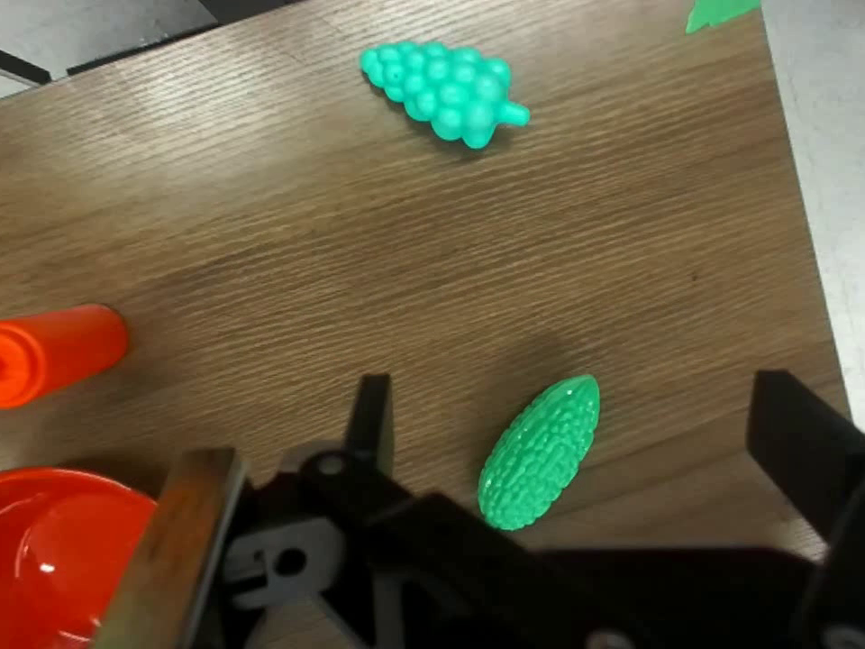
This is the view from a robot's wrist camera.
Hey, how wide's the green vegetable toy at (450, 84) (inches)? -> 1.6 inches
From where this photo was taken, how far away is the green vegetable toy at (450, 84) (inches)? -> 12.6 inches
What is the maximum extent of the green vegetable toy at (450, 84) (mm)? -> 87 millimetres
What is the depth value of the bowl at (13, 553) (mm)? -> 351 millimetres
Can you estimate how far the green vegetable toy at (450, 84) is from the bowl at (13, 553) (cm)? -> 33.4 centimetres
